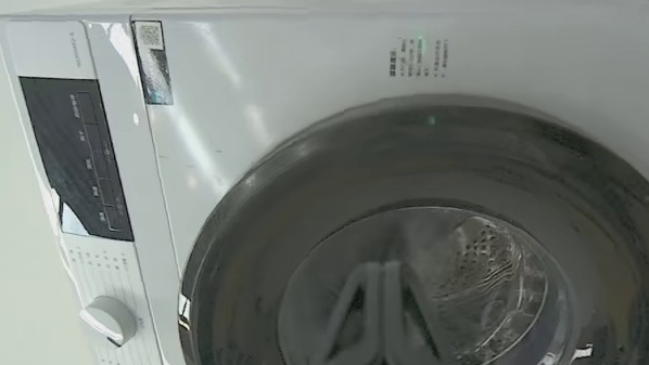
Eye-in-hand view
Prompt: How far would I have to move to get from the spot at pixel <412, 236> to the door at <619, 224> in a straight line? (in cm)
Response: 19.0

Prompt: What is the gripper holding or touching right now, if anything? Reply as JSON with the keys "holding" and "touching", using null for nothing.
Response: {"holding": null, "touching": null}

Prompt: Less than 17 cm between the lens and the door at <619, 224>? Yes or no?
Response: no

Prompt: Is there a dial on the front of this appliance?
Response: Yes, a white one.

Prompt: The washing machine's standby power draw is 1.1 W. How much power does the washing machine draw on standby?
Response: The washing machine draws 1.1 W on standby.

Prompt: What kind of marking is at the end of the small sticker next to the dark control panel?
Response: It has a square QR code printed on it.

